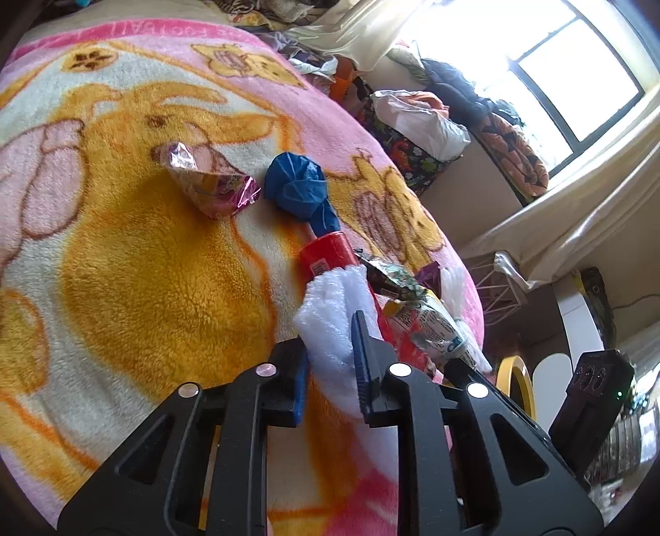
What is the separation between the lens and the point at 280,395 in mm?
71

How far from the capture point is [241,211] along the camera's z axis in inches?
6.30

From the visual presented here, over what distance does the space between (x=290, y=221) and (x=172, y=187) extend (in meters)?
0.092

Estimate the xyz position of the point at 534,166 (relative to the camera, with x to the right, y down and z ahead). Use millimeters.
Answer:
(1148, -539, 998)

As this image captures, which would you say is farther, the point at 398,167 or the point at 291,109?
the point at 398,167

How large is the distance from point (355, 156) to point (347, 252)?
7.56 inches

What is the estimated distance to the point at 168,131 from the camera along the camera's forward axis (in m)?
0.160

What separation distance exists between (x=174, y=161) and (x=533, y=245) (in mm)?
1492

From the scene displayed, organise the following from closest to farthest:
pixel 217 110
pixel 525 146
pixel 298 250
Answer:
pixel 298 250 < pixel 217 110 < pixel 525 146

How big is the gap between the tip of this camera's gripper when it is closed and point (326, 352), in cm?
3.4

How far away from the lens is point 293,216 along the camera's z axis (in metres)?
0.194

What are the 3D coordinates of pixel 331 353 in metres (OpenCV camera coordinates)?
(0.001, 0.036, 0.097)

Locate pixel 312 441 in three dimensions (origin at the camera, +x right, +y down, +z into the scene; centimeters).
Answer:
(-1.0, 10.4, 12.0)

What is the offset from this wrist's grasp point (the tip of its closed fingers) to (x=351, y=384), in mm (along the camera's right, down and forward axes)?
(9, 16, -34)

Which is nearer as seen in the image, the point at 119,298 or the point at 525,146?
the point at 119,298

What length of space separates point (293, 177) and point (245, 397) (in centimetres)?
15.5

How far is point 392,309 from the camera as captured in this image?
17.9 centimetres

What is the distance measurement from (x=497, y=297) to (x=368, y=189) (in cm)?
118.4

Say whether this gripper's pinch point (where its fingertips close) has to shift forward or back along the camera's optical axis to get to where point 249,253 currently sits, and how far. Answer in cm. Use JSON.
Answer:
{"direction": "forward", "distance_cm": 1.9}

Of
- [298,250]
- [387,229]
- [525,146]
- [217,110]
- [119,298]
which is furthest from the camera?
[525,146]

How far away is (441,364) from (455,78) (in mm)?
1631

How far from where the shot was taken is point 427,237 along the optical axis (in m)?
0.331

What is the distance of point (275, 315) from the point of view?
0.142 m

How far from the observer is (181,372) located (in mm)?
96

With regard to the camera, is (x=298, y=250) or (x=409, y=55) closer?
(x=298, y=250)

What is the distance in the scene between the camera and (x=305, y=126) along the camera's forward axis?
0.293 m

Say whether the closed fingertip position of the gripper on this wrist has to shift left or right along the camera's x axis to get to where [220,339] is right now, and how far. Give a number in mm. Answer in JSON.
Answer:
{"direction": "left", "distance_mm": 55}
